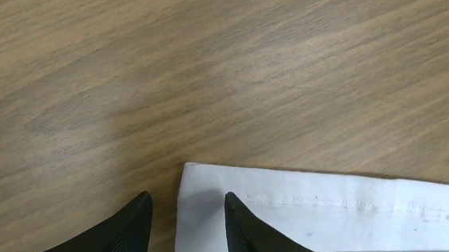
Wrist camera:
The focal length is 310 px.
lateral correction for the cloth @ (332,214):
Right.
